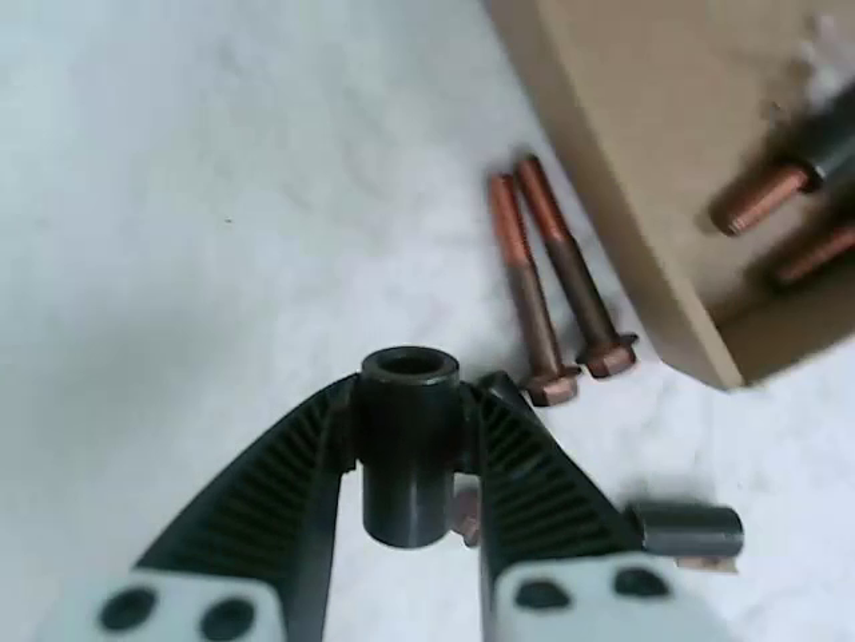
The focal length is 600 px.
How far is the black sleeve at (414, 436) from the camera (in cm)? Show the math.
Real size ≈ 4.2 cm
Edge pixels: (411, 346), (418, 548)
Size in pixels = √((418 − 411)² + (548 − 346)²) = 202 px
Depth = focal length × real size ÷ size in pixels = 600 × 4.2 ÷ 202 = 12.5 cm
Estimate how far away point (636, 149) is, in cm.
18.9
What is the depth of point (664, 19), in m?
0.185
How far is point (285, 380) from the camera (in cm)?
19.3
